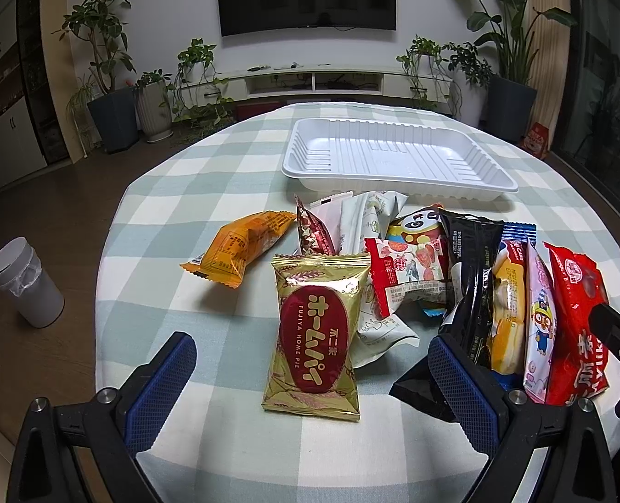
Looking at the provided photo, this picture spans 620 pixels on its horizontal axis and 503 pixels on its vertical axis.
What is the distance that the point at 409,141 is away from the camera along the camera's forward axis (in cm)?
41.0

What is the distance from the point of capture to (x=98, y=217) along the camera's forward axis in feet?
4.088

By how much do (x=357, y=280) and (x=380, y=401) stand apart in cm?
7.1

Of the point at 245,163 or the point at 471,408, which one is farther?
the point at 245,163

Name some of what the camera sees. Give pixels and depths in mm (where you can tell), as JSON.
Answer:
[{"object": "empty white tray", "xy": [398, 159], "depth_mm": 362}, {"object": "orange packet", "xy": [242, 246], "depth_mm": 192}, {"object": "white bin", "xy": [26, 283]}, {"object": "red chocolate bag", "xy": [573, 319]}, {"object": "black bag", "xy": [476, 283], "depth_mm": 141}]

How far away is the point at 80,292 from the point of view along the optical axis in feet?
2.870

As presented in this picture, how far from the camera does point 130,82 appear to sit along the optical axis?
67.60 inches

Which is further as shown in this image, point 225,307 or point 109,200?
point 109,200

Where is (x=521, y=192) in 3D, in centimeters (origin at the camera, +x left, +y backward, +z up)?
(-29.0, -30.4, 8.2)

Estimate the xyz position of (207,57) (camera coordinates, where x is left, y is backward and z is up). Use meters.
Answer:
(0.764, -1.654, 1.454)

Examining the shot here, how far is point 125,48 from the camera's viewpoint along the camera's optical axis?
1520mm

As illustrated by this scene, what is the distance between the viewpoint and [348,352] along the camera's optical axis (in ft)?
0.469

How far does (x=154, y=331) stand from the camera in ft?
0.578

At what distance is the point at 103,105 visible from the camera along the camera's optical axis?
160.7cm

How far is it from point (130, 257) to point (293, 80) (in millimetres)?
2111

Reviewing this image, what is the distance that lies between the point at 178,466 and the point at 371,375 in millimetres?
124

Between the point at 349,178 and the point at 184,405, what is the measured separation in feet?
0.755

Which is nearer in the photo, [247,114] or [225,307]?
[225,307]
